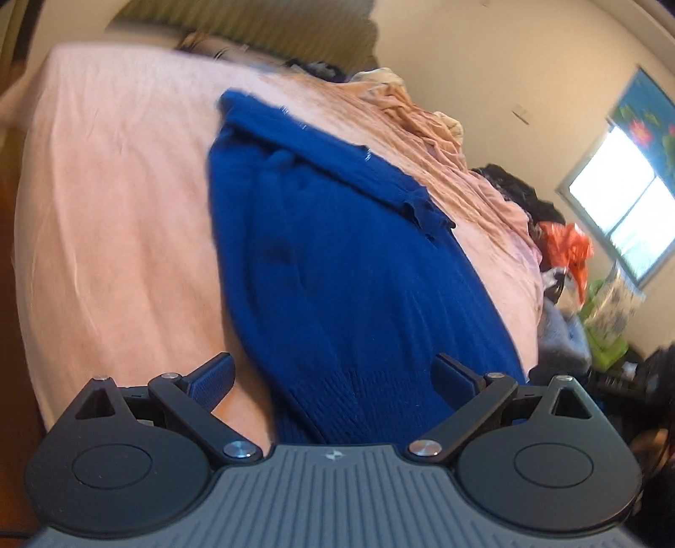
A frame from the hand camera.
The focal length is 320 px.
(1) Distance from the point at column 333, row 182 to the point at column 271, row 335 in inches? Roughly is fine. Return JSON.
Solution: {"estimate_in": 10}
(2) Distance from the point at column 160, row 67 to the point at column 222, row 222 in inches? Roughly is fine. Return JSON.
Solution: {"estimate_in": 17}
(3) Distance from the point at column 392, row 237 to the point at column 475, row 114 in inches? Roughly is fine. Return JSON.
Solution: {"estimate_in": 95}
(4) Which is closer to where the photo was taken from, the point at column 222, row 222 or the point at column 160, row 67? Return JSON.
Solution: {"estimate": "point at column 222, row 222"}
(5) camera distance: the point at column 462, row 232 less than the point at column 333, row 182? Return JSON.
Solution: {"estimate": false}
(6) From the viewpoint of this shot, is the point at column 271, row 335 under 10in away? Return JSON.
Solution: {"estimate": true}
